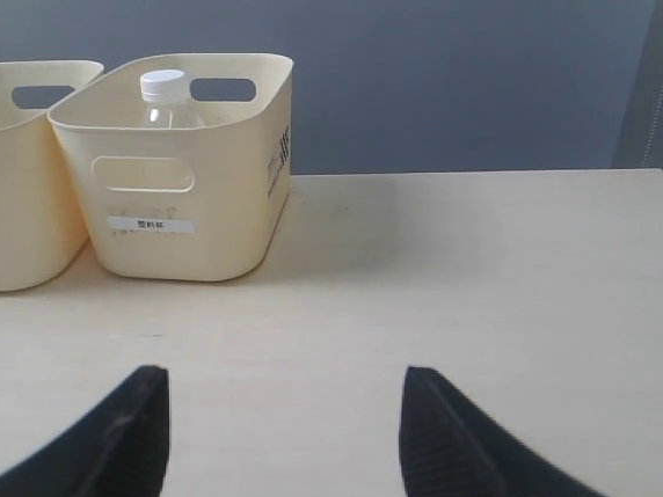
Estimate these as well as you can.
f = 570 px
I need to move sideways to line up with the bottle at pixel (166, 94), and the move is 3.9 inches to the left.
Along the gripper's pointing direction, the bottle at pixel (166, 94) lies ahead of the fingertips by 15.5 inches.
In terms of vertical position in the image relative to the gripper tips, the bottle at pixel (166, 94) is further up.
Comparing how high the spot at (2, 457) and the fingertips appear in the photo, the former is lower.
